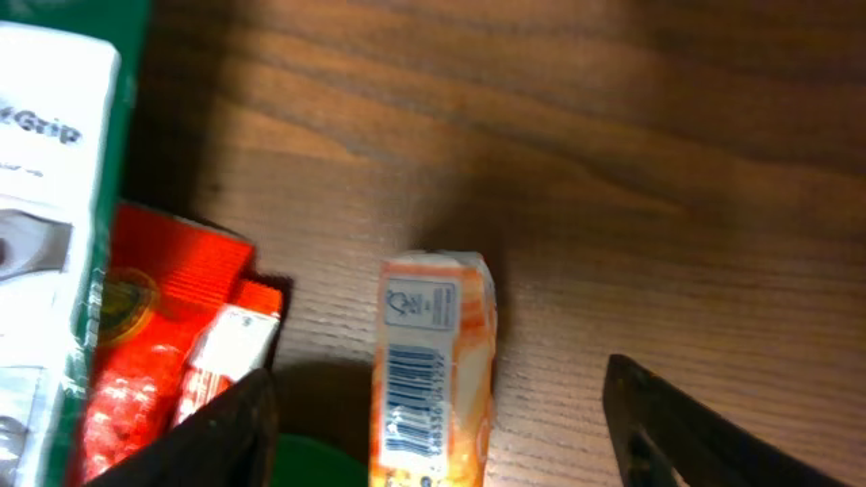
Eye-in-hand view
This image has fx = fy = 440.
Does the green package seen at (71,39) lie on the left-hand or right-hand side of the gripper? In the photo, the green package seen at (71,39) is found to the left of the gripper.
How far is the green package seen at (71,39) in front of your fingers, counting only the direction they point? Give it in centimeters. Looking down the gripper's axis, the fingertips are behind the green package seen at (71,39) by 6.1 cm.
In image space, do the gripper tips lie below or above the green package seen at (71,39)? The gripper tips appear below the green package seen at (71,39) in the picture.
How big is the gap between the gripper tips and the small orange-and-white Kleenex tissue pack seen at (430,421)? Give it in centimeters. Right now, the small orange-and-white Kleenex tissue pack seen at (430,421) is 0.7 cm from the gripper tips.
